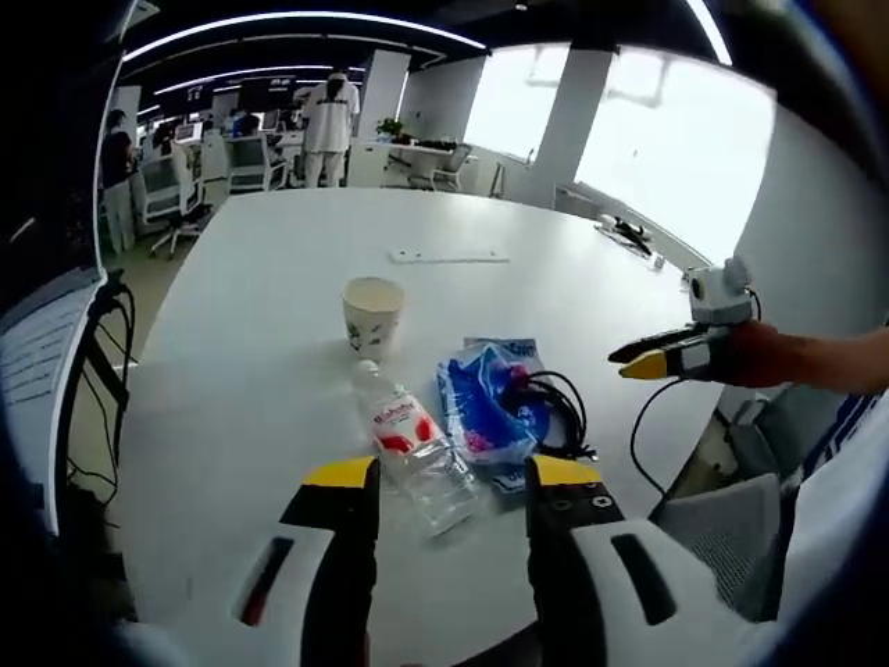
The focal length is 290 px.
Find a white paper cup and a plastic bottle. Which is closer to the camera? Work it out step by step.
White paper cup: at (371, 299), depth ≈ 32.5 cm
Plastic bottle: at (418, 457), depth ≈ 21.3 cm
Compare the depths: 21.3 < 32.5
Closer to the camera: plastic bottle
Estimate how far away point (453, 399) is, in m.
0.299
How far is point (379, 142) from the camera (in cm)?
280.9
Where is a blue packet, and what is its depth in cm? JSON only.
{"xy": [492, 438], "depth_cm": 26.6}
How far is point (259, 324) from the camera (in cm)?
33.5
